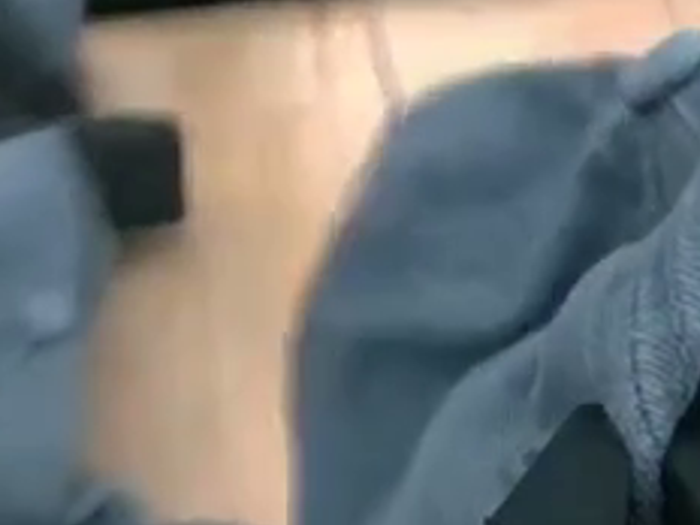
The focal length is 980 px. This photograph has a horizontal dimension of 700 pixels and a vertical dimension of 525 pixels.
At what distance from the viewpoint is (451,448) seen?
0.122m

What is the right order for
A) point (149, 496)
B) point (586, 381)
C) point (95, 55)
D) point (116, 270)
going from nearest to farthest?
1. point (586, 381)
2. point (149, 496)
3. point (116, 270)
4. point (95, 55)

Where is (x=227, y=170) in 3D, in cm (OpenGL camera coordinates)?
(-6.6, 5.2, -57.8)

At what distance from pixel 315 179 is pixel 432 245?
43.4cm

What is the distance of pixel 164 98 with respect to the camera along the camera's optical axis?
63.0cm

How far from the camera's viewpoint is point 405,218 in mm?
139

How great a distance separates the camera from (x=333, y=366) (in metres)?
0.140

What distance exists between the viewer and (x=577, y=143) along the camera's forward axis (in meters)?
0.126

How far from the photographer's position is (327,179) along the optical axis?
565 mm

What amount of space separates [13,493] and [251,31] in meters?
0.407

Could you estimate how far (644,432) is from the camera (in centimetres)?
8.9

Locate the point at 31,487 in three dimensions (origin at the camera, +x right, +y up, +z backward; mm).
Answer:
(-102, -74, -343)

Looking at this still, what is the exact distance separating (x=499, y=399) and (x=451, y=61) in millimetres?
540

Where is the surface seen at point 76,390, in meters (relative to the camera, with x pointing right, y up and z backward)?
(-0.095, -0.046, -0.373)

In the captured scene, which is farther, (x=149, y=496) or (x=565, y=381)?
(x=149, y=496)

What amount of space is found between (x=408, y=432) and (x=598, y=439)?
0.148ft

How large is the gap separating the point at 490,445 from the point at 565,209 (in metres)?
0.033

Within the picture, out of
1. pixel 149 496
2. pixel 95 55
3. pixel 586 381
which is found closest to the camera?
pixel 586 381

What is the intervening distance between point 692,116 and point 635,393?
43 mm

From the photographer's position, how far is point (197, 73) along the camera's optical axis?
0.645 m

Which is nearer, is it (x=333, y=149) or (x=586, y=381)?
(x=586, y=381)

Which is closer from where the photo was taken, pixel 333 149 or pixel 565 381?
pixel 565 381

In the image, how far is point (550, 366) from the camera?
4.23 inches
